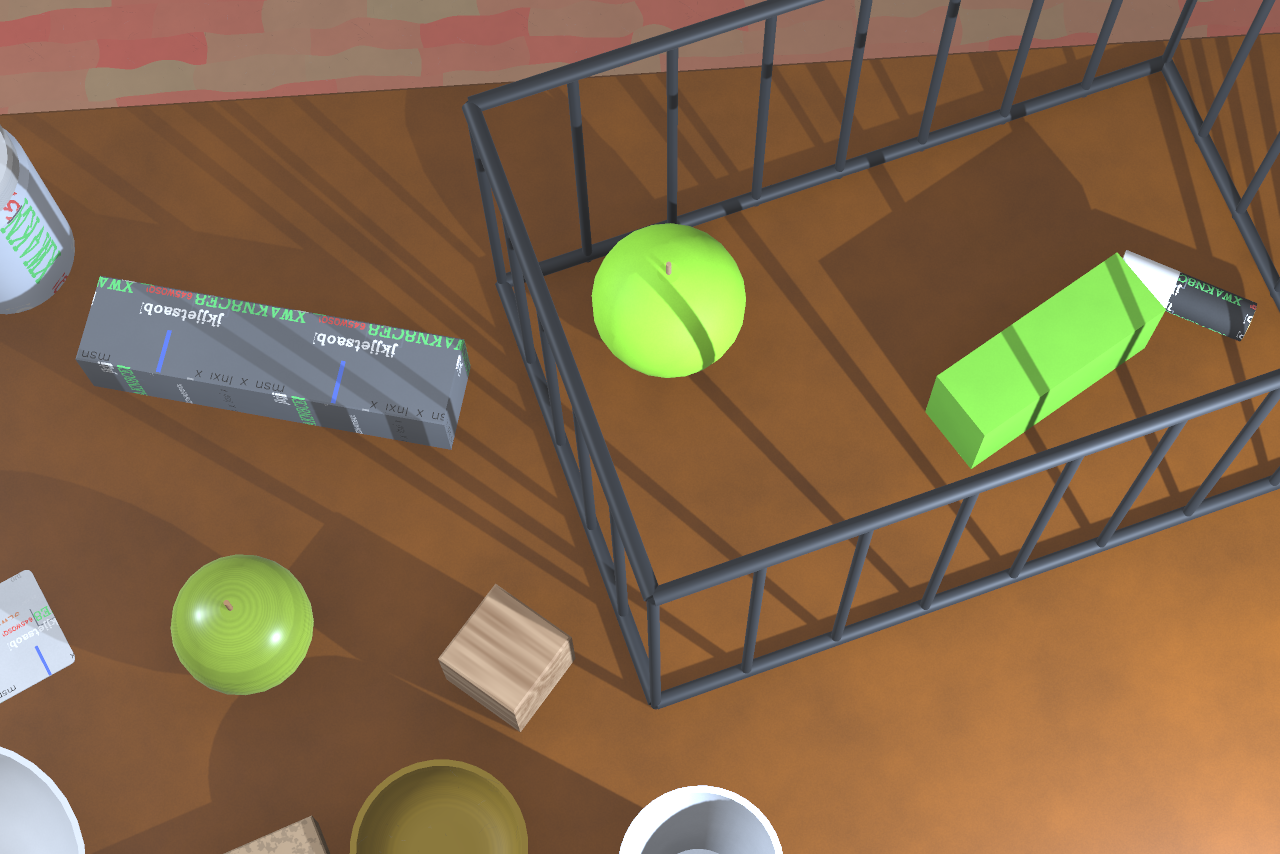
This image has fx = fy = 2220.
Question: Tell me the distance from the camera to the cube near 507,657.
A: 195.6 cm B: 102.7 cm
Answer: B

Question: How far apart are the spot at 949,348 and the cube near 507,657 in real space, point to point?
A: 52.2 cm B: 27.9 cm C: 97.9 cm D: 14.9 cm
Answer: B

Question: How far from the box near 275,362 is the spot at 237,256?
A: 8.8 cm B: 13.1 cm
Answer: A

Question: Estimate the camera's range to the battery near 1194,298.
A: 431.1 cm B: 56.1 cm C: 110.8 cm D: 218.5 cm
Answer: C

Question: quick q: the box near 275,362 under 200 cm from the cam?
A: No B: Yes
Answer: B

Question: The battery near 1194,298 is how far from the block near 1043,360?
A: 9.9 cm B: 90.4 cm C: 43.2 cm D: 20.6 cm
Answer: A

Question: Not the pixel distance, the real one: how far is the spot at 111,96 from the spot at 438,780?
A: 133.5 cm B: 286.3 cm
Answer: A

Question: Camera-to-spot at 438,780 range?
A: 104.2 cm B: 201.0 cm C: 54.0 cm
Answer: A

